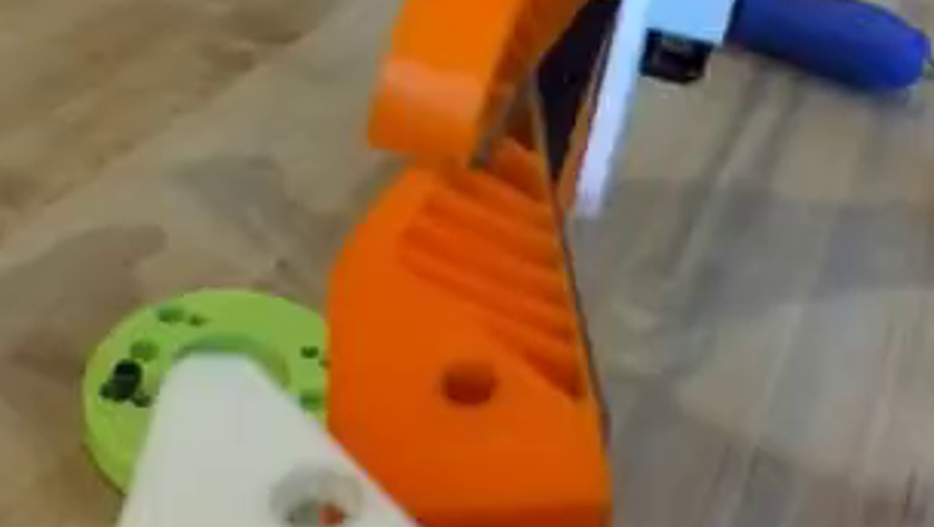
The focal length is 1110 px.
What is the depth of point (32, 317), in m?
0.392
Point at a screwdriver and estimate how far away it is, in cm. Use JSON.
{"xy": [809, 26], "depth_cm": 62.8}
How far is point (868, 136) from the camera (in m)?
0.599
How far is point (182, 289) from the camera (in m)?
0.416
